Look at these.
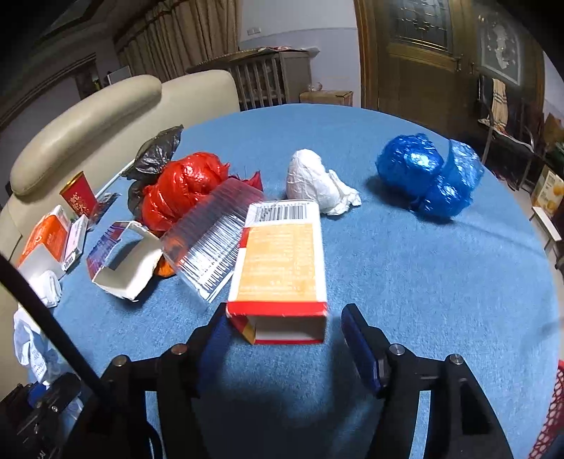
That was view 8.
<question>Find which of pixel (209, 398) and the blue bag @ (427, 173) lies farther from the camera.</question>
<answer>the blue bag @ (427, 173)</answer>
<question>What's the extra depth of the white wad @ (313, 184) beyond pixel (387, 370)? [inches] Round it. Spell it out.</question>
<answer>four inches</answer>
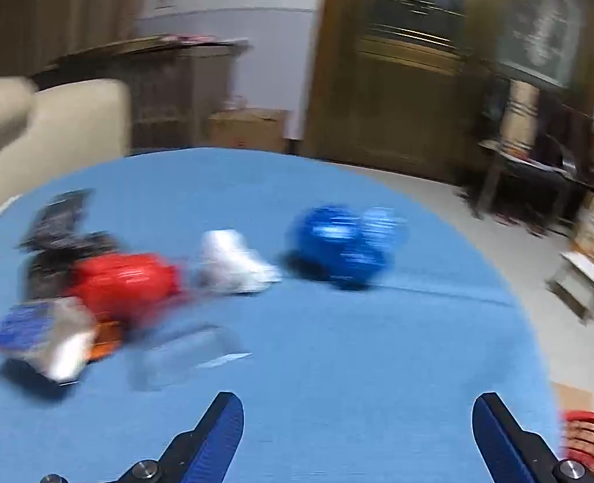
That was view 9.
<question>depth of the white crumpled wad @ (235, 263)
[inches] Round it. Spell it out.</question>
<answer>thirteen inches</answer>
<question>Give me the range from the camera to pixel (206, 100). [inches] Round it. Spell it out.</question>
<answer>eighty-three inches</answer>
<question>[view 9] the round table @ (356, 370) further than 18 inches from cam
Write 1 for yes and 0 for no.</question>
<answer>0</answer>
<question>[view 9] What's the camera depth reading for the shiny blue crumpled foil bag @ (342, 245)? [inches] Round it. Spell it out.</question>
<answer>fourteen inches</answer>
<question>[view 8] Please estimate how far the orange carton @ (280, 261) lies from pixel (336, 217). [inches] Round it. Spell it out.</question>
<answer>four inches</answer>
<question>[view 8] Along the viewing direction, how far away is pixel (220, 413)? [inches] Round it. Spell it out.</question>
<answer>four inches</answer>
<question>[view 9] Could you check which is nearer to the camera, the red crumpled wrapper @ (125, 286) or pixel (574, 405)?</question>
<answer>the red crumpled wrapper @ (125, 286)</answer>
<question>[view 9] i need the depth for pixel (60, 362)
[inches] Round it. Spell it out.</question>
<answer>nine inches</answer>
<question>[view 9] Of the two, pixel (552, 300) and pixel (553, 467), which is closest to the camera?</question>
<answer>pixel (553, 467)</answer>
